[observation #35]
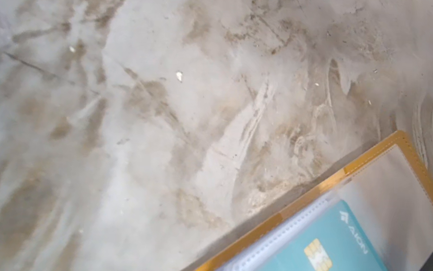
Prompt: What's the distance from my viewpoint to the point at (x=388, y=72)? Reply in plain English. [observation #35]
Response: Close to 0.209 m.

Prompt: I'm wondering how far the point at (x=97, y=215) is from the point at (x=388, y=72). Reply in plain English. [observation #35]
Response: About 0.196 m.

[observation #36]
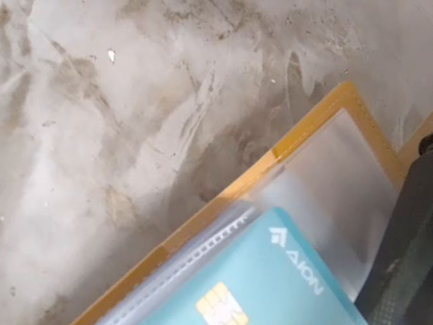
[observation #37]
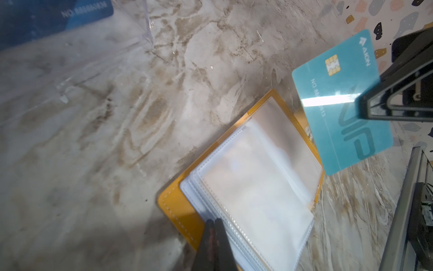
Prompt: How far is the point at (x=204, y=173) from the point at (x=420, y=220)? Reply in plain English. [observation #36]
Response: They're about 0.063 m apart.

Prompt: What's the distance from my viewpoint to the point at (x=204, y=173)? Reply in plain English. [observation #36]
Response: 0.148 m, roughly.

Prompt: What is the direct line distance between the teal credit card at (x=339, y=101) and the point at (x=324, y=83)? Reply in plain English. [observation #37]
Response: It's about 0.017 m.

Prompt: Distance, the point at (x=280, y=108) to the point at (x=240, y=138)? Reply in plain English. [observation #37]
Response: Somewhere around 0.071 m.

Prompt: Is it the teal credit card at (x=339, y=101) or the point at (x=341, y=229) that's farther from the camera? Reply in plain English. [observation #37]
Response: The point at (x=341, y=229) is the more distant one.

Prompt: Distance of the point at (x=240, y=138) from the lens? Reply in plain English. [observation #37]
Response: It's about 0.119 m away.

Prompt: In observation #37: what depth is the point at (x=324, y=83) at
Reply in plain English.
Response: Its depth is about 0.110 m.

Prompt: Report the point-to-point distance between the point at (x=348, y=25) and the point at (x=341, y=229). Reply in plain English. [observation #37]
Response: Roughly 0.672 m in a straight line.

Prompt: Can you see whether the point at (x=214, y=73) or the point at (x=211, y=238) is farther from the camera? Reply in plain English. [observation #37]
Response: My answer is the point at (x=214, y=73).

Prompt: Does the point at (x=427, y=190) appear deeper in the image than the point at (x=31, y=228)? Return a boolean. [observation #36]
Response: true

